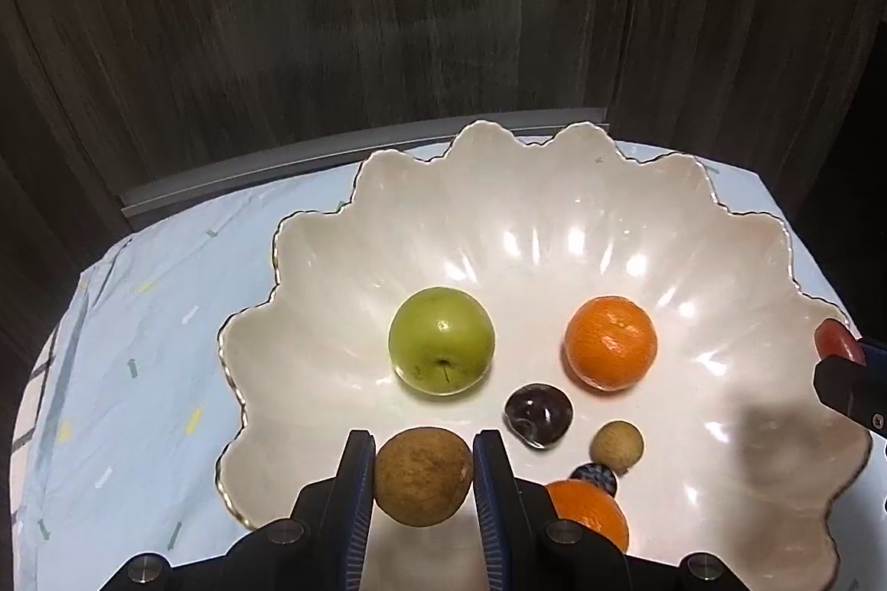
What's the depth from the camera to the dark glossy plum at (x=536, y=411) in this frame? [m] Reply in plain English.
From the look of it, the dark glossy plum at (x=536, y=411) is 0.197 m from the camera.
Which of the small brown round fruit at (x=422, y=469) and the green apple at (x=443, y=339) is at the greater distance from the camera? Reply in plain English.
Looking at the small brown round fruit at (x=422, y=469) and the green apple at (x=443, y=339), the one further back is the green apple.
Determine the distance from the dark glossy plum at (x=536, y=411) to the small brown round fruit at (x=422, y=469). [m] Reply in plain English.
The dark glossy plum at (x=536, y=411) and the small brown round fruit at (x=422, y=469) are 0.101 m apart.
